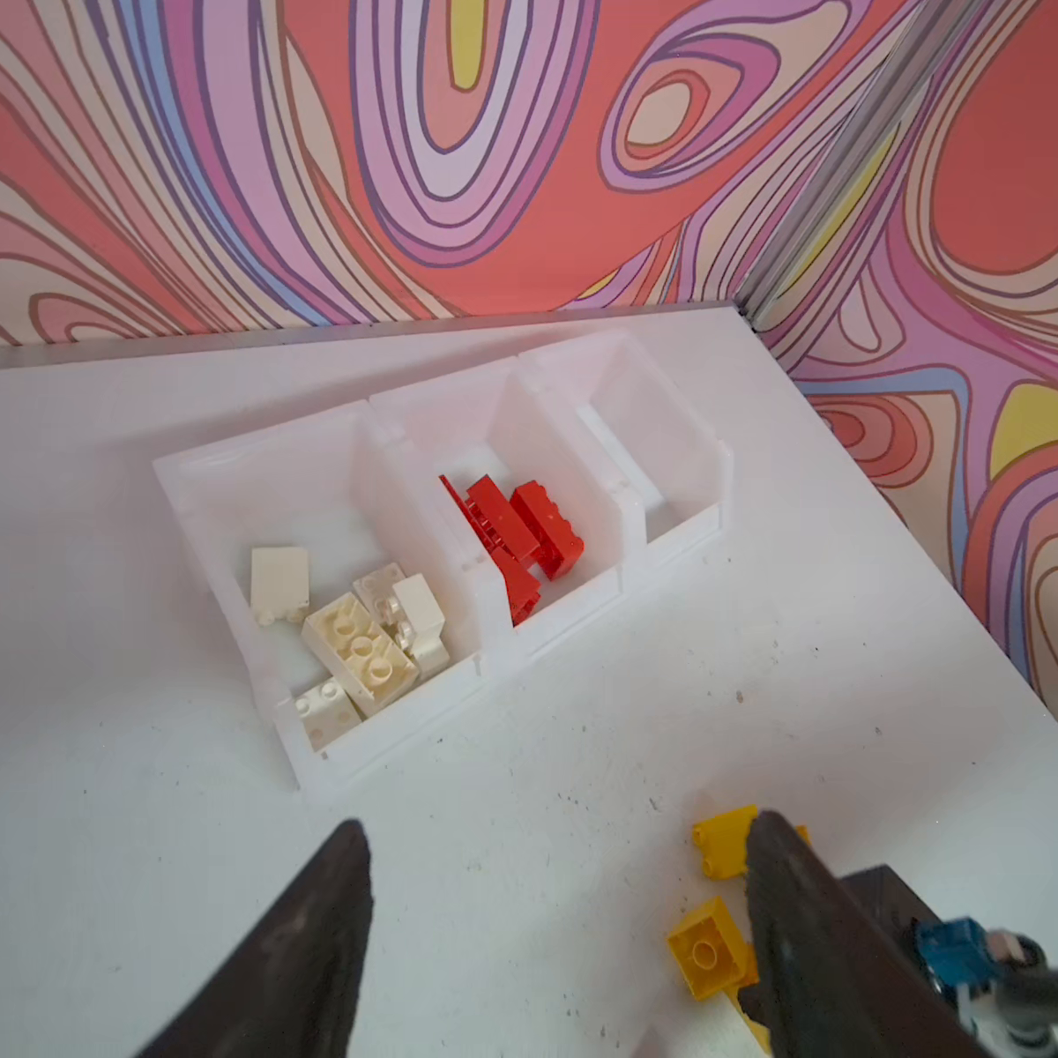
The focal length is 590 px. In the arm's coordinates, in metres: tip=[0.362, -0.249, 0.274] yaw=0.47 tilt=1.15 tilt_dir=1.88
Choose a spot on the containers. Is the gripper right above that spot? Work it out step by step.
Containers: pixel (258, 438)
Going straight down, the gripper lands at: (361, 962)
Gap right in the image ≈ -0.106 m
Gap up in the image ≈ 0.223 m
Image right, in the arm's axes = (cos(yaw), sin(yaw)) = (cos(0.47), sin(0.47)) = (0.892, 0.453)
Image up, in the arm's axes = (-sin(yaw), cos(yaw)) = (-0.453, 0.892)
Move = gap right × image right + gap up × image up = -0.106 × (0.892, 0.453) + 0.223 × (-0.453, 0.892) = (-0.196, 0.151) m
Goal = tip + move = (0.362, -0.249) + (-0.196, 0.151) = (0.166, -0.098) m
Length of the move = √((-0.196)² + 0.151²) = 0.247 m
Lined up (within 0.02 m)? 0.247 ≥ 0.02, so no
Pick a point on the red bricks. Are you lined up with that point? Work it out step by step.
Red bricks: pixel (524, 532)
Going straight down, the gripper lands at: (361, 962)
Gap right in the image ≈ 0.064 m
Gap up in the image ≈ 0.228 m
Image right, in the arm's axes = (cos(yaw), sin(yaw)) = (cos(0.47), sin(0.47)) = (0.892, 0.453)
Image up, in the arm's axes = (-sin(yaw), cos(yaw)) = (-0.453, 0.892)
Move = gap right × image right + gap up × image up = 0.064 × (0.892, 0.453) + 0.228 × (-0.453, 0.892) = (-0.046, 0.232) m
Goal = tip + move = (0.362, -0.249) + (-0.046, 0.232) = (0.316, -0.017) m
Length of the move = √((-0.046)² + 0.232²) = 0.237 m
Lined up (within 0.02 m)? 0.237 ≥ 0.02, so no
